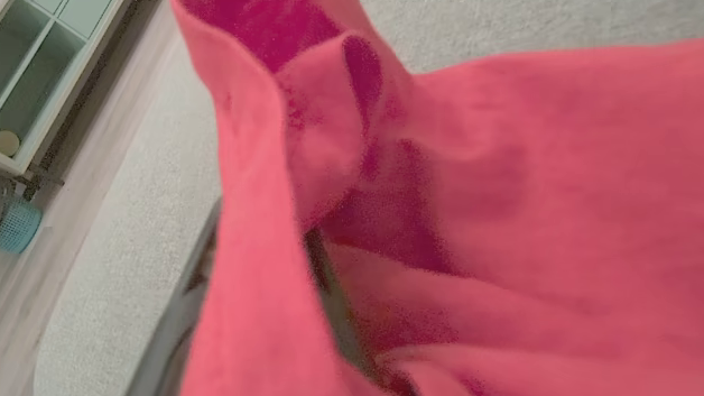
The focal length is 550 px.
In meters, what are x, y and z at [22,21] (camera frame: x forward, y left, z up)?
(1.939, 1.275, 0.687)

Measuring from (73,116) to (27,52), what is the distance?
0.39 meters

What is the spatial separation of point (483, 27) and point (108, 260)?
29.4 centimetres

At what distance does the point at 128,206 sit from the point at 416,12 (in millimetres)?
260

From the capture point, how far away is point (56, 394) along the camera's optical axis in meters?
0.36

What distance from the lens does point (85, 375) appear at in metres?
0.34

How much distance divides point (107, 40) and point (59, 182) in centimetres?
73.4

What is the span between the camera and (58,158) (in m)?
2.14

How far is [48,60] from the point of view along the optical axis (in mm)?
1997

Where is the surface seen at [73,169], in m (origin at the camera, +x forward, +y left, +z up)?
(1.925, 1.035, 0.101)

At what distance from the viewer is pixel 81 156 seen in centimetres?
194.6

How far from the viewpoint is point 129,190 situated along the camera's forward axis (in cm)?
40.6

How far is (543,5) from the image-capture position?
19.6cm

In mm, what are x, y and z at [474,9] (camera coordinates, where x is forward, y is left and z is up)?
(218, -46, 72)

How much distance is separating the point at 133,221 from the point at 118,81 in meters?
1.93

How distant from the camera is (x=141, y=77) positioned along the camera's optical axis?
1876mm

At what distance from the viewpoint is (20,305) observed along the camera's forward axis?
1.66 meters
